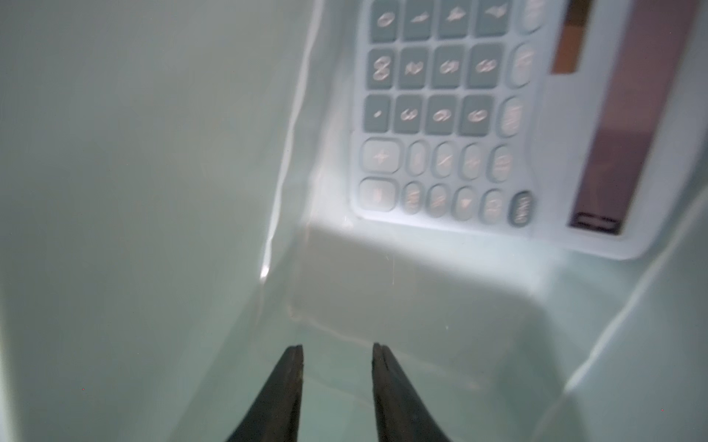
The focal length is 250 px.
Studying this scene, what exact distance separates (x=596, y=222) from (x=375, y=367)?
0.124m

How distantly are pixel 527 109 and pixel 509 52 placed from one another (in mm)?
26

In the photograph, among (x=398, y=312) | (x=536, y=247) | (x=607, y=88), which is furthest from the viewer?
(x=398, y=312)

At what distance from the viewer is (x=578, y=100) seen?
110mm

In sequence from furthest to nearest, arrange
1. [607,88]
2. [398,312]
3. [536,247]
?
[398,312] > [536,247] > [607,88]

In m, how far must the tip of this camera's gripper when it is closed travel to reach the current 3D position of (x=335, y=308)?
0.106

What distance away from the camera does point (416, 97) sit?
5.19 inches

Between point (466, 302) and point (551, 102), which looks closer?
point (551, 102)

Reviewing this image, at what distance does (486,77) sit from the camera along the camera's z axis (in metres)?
0.120

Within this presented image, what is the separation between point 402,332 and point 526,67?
174 mm

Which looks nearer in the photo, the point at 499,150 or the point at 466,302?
the point at 499,150

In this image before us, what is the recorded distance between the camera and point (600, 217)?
4.58 inches

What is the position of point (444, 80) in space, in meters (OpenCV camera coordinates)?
(0.054, -0.065, 0.126)

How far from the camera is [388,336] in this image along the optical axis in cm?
19.8

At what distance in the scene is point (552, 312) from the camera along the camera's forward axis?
16.1cm

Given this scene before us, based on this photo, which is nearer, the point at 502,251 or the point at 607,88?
the point at 607,88

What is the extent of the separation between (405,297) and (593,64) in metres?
0.154

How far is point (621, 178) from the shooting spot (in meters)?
0.110

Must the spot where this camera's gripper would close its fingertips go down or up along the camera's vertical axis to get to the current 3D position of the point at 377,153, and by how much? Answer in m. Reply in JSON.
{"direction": "up", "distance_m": 0.086}

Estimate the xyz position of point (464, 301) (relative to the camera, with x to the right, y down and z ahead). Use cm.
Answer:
(9.1, 5.7, 18.0)

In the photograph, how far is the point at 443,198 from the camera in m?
0.140

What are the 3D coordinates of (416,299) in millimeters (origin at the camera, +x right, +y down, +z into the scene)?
(58, 57, 186)

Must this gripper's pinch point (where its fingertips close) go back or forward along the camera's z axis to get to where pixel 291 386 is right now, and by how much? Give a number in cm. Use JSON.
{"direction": "back", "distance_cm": 2.1}

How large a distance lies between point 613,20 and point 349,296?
19.3 cm

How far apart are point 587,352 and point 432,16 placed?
0.189m

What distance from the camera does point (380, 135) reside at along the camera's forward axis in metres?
0.144

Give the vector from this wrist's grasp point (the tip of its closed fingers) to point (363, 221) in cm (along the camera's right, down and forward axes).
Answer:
(1.6, -4.9, 8.1)
